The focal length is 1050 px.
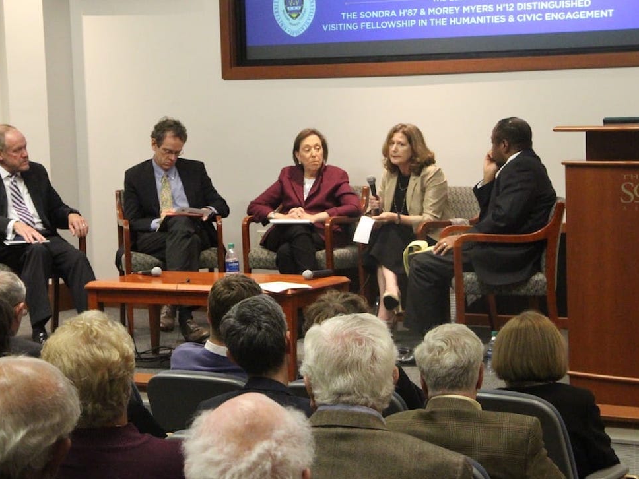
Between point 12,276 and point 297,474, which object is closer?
point 297,474

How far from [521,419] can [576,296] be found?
5.75ft

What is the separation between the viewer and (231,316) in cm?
273

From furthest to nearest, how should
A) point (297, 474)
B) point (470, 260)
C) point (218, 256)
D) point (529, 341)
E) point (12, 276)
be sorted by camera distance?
point (218, 256) > point (470, 260) > point (12, 276) > point (529, 341) > point (297, 474)

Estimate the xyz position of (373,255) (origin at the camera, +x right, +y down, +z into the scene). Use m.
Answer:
(0.32, 0.09, 6.10)

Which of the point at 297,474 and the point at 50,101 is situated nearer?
the point at 297,474

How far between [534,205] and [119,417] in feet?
11.4

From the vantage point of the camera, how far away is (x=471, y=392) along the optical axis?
244 centimetres

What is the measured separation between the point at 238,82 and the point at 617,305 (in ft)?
12.4

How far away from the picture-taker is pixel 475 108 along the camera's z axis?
21.1 ft

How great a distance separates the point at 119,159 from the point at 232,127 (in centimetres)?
84

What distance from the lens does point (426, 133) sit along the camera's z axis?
6.58 meters

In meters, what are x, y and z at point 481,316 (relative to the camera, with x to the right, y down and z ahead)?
(0.95, 0.45, 6.21)

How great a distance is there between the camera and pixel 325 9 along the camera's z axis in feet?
22.2

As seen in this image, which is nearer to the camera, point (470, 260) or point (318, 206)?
point (470, 260)

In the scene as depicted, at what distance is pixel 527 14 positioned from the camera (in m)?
6.22

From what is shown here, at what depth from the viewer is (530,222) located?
531 centimetres

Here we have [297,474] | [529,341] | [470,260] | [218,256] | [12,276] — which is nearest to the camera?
[297,474]

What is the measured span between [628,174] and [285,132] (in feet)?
11.5

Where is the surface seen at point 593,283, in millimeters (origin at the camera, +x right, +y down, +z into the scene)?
(1005, 161, 3859)

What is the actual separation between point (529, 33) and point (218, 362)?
3651 mm

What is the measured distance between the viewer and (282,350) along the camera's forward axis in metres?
2.66

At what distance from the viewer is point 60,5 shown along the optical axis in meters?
7.12
